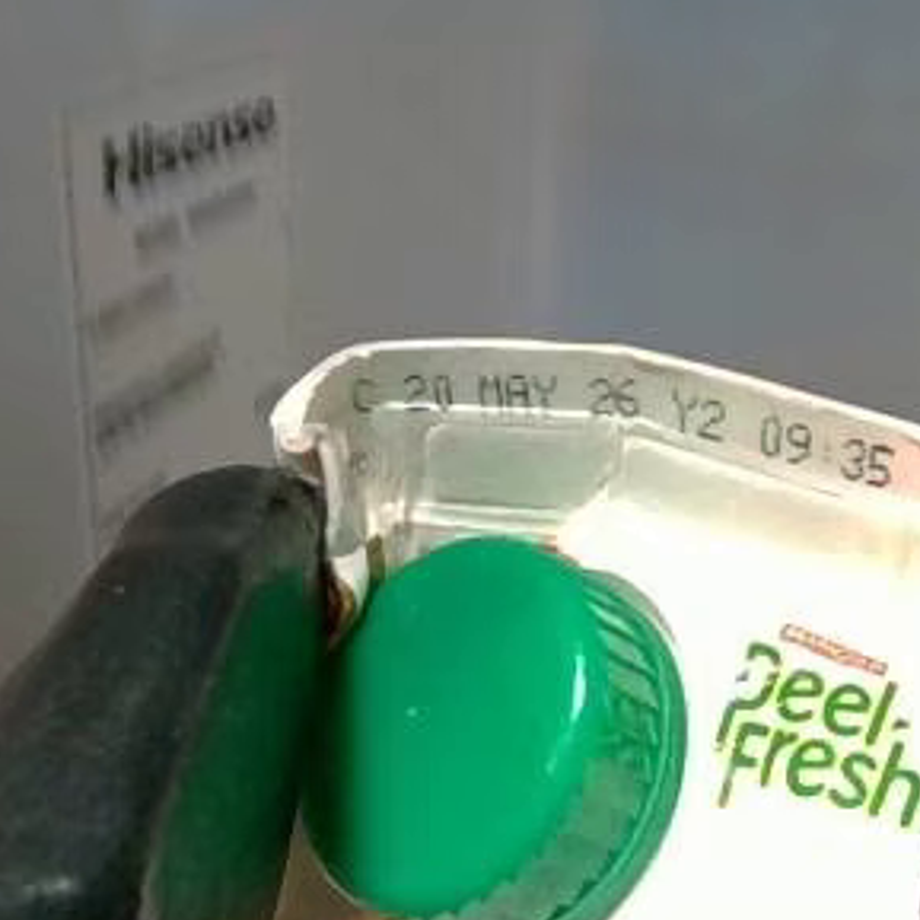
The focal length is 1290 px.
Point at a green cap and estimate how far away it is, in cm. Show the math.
Pixel: (488, 797)
Endpoints: (332, 680), (669, 815)
Span in pixels = √((669 - 332)² + (815 - 680)²) = 363 px
Actual span ≈ 2.5 cm
Distance from the camera = focal length · actual span / span in pixels = 1290 · 2.5 / 363 = 8.9 cm
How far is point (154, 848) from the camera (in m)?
0.060
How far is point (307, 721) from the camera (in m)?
0.088
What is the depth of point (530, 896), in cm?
8.1
